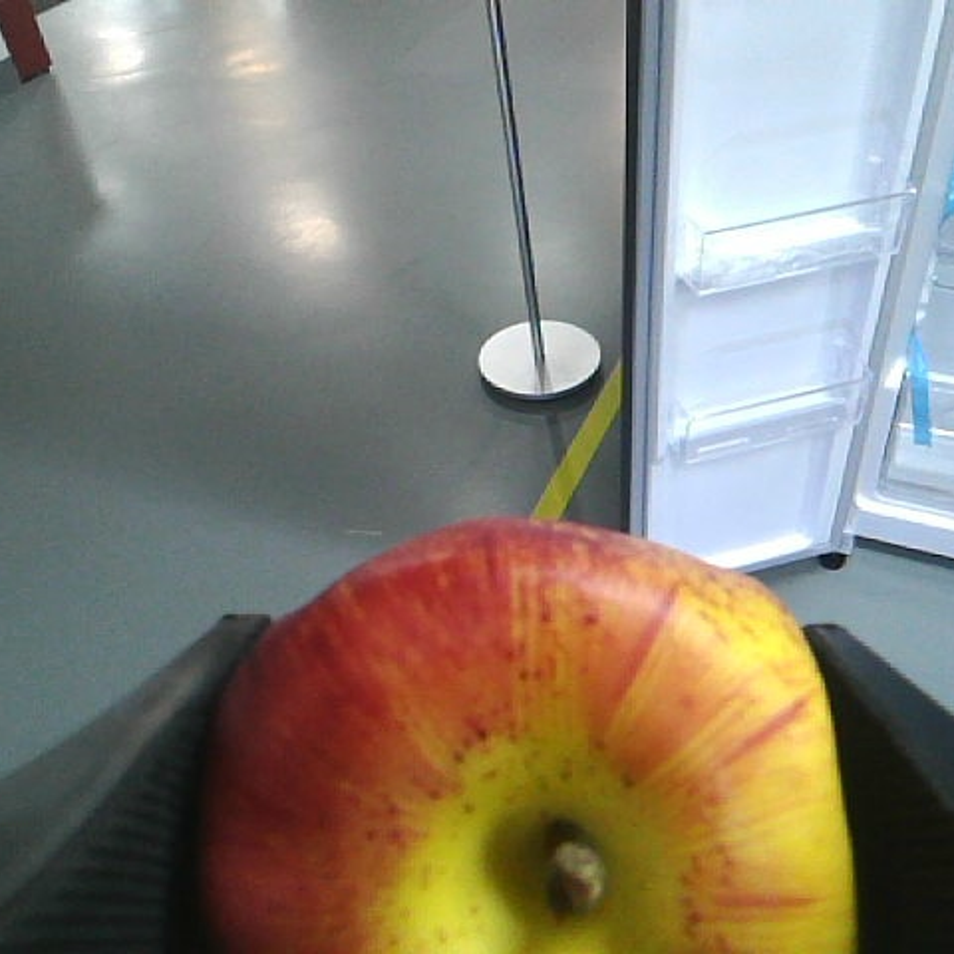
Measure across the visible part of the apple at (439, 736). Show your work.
Real span ≈ 6.0 cm
Opposite edges: (211, 736), (831, 736)
Span in pixels = 831 - 211 = 620 px
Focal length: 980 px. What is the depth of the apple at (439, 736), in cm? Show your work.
Depth = focal length * real span / span in pixels = 980 * 6.0 / 620 = 9.5 cm
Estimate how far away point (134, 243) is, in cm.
276.1
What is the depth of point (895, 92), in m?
1.12
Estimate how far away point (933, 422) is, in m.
1.57
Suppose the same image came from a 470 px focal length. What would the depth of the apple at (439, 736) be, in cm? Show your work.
Depth = focal length * real span / span in pixels = 470 * 6.0 / 620 = 4.5 cm
